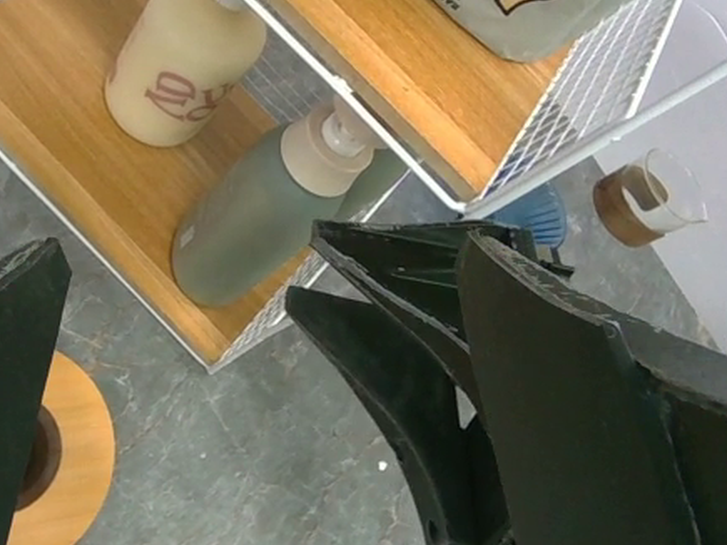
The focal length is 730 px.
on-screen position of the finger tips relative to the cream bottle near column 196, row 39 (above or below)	below
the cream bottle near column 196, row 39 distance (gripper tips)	30.3 cm
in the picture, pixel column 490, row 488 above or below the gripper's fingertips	below
